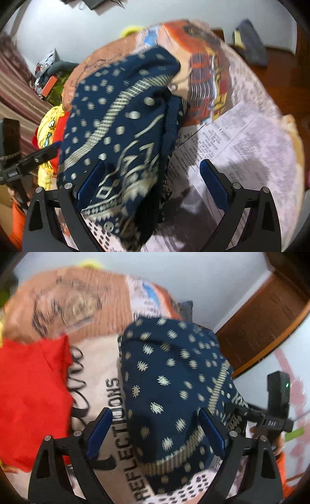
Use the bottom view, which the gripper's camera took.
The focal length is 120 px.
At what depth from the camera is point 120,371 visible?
20.3 centimetres

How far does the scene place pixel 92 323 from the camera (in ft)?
0.79

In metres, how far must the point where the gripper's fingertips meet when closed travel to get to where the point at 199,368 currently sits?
0.08

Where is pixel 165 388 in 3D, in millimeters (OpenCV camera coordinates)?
(10, 11, 119)

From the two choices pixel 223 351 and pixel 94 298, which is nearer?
pixel 94 298

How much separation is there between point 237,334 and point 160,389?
2.01 meters

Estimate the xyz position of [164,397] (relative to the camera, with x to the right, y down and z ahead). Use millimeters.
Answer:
(9, 20, 116)

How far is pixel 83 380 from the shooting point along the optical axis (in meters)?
0.19

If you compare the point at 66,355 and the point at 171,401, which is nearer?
the point at 171,401

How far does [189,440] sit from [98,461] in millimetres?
125

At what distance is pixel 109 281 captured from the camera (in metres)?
0.31

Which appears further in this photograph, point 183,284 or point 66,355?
point 183,284

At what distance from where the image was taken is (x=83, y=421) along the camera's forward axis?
0.474 ft

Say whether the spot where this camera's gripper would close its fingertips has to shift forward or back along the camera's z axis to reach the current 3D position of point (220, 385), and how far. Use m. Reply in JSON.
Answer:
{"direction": "forward", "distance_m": 0.045}

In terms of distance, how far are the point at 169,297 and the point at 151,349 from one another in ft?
1.55

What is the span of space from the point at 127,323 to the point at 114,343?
64 millimetres

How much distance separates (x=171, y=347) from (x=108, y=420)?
0.11m

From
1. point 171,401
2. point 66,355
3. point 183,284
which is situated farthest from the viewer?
point 183,284

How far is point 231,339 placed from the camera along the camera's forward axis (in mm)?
1593

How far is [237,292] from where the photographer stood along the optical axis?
1.12m

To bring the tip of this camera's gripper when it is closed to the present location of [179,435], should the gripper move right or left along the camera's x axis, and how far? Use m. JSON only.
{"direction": "right", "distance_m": 0.024}

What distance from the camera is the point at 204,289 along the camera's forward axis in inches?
43.22

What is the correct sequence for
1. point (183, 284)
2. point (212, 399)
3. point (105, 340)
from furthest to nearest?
point (183, 284) → point (105, 340) → point (212, 399)

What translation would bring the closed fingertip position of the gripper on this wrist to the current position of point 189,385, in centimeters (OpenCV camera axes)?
(4.0, -2.6, 0.3)

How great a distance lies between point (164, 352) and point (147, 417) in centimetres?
7.6

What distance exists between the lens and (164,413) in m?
0.11

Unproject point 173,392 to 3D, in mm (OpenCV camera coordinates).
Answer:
(18, 16, 120)
